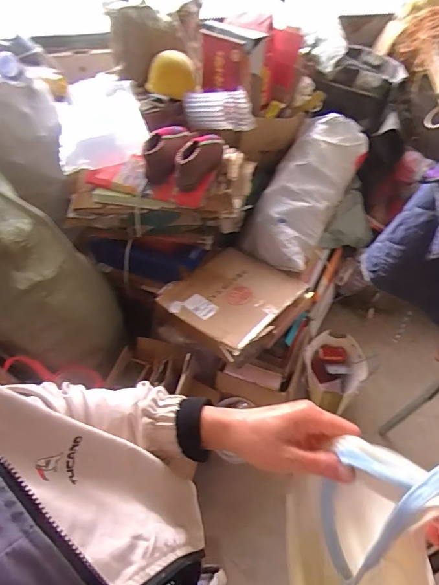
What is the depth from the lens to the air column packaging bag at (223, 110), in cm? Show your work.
Edge pixels: (185, 115), (251, 109)
Real span across the view ≈ 27.4 cm
Span in the image = √((251 − 185)² + (115 − 109)²) = 66 px
Focal length ≈ 380 px
Distance = focal length × real span / span in the image = 380 × 27.4 / 66 = 157.8 cm
